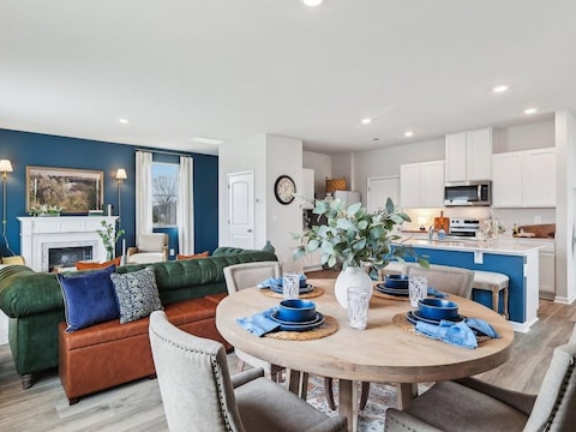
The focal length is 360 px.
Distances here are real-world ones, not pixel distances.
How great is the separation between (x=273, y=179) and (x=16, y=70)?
155 inches

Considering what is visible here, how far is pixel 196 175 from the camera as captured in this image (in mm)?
8231

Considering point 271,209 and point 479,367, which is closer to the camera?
point 479,367

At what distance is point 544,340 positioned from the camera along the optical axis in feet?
11.8

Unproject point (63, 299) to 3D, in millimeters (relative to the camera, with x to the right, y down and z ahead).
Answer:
(-1586, 587, 2460)

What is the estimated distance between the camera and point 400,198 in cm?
740

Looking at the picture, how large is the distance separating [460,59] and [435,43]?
1.52ft

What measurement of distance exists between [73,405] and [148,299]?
2.59ft

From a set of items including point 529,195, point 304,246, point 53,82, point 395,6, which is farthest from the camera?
point 529,195

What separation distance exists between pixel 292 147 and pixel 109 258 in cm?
394

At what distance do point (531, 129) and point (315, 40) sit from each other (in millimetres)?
4599

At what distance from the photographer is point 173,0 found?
227cm

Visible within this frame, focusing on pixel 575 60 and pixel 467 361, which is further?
pixel 575 60

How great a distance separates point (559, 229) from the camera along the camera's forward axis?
16.6 ft

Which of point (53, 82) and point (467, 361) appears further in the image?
point (53, 82)

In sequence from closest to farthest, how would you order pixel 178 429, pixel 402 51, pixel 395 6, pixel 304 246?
pixel 178 429, pixel 304 246, pixel 395 6, pixel 402 51

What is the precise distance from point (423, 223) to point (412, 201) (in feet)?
1.84

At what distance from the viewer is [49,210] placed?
19.9 ft

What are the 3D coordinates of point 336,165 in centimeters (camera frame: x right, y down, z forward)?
(116, -123, 868)

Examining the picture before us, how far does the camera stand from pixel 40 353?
8.00ft

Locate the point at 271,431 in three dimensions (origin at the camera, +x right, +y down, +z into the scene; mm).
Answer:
(-60, 769, 1278)

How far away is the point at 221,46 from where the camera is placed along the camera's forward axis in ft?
9.54

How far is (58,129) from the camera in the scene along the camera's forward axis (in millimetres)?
5761
